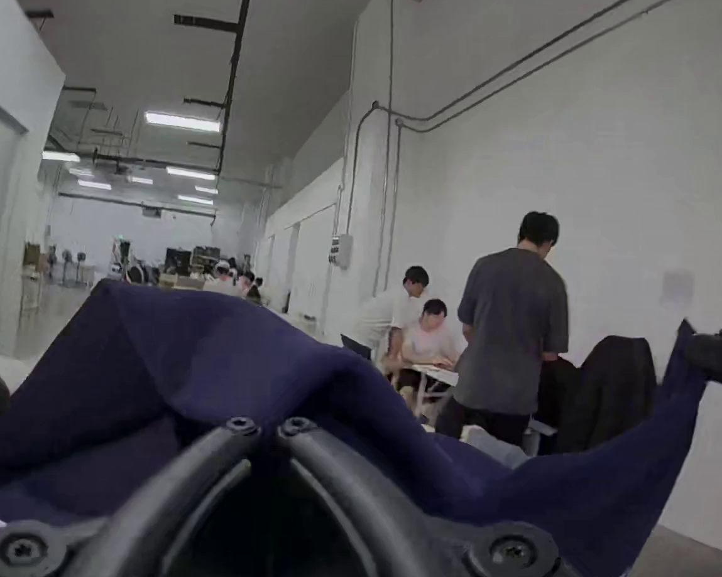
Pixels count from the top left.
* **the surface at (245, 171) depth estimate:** 775.1 centimeters.
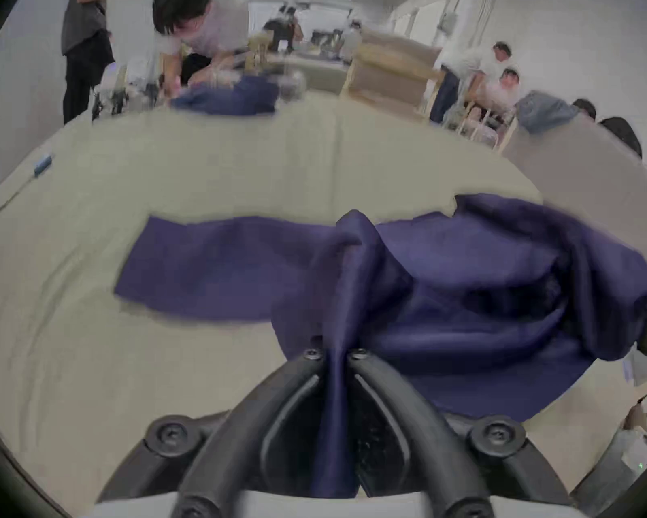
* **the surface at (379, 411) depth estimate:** 6.6 centimeters.
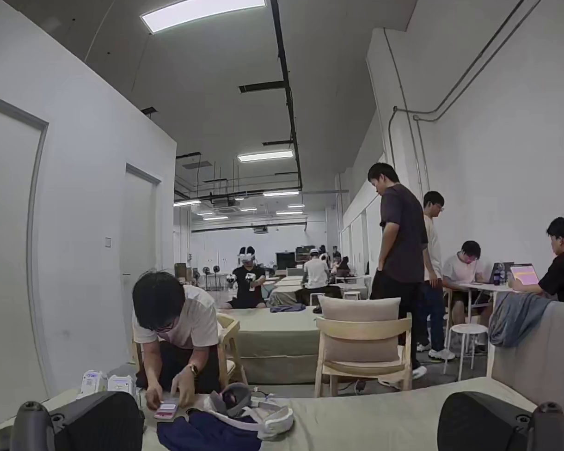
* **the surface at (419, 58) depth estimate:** 369.5 centimeters.
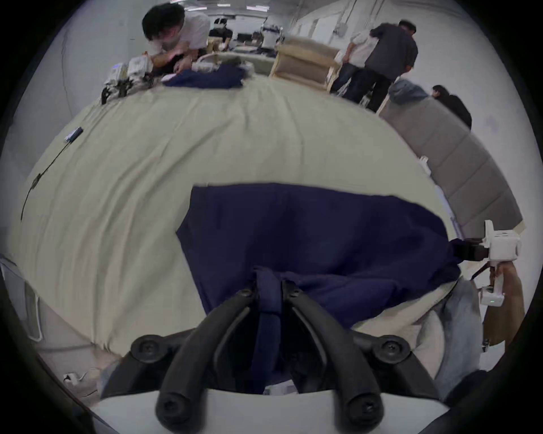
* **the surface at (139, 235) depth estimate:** 15.3 centimeters.
